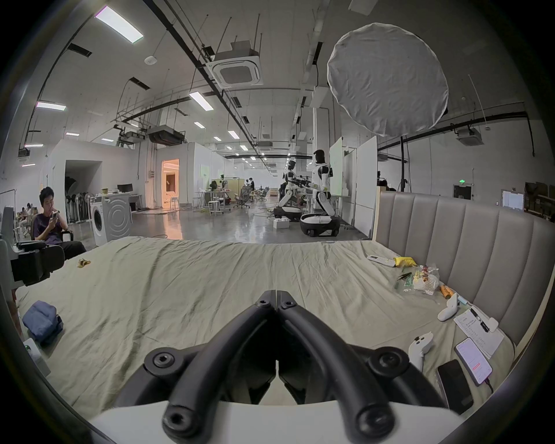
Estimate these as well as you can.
How far into the scene is pixel (x=289, y=229), counting from the camera? Report lengths in metres. A rough figure will do.
3.4 metres
Which is nearer in depth, pixel (x=371, y=312) or pixel (x=312, y=120)?
Pixel (x=371, y=312)
which is deeper pixel (x=272, y=201) or pixel (x=353, y=238)
Pixel (x=272, y=201)
Which is nearest the camera out of pixel (x=331, y=105) and pixel (x=156, y=187)?
Pixel (x=331, y=105)
